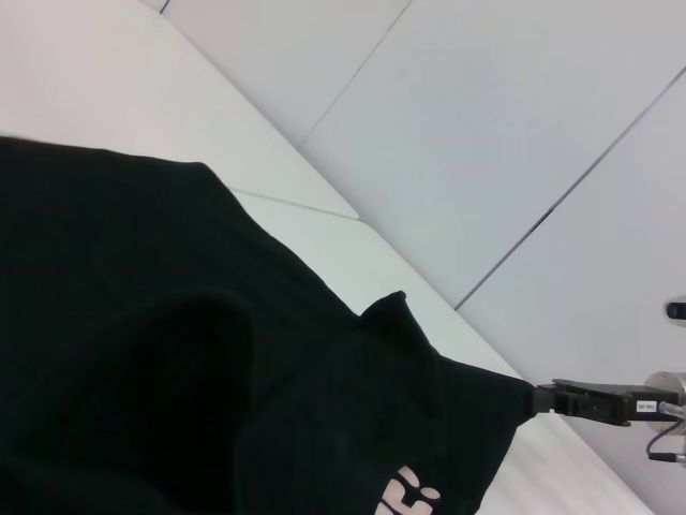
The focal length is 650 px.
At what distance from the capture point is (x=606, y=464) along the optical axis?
2.881 feet

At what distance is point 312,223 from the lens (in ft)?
2.72

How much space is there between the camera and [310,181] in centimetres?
100.0

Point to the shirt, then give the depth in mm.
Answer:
[161, 376], 357 mm

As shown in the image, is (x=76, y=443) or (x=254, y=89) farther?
(x=254, y=89)

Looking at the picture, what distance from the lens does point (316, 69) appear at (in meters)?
1.10

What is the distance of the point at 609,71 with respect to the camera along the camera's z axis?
0.90 m

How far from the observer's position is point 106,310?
1.229 feet

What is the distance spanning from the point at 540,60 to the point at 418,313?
413 mm

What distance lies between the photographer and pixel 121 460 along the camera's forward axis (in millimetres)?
314

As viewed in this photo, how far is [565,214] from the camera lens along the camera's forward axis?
3.025 ft

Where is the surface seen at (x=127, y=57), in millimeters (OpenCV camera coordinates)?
(-268, -263, 848)

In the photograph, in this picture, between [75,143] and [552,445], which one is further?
[552,445]

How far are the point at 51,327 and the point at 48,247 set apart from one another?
64 mm

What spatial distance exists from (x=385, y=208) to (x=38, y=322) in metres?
0.75

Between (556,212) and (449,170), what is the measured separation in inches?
6.70

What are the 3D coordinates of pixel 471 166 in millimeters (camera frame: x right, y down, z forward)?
(203, -142, 981)

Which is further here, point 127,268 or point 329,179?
point 329,179
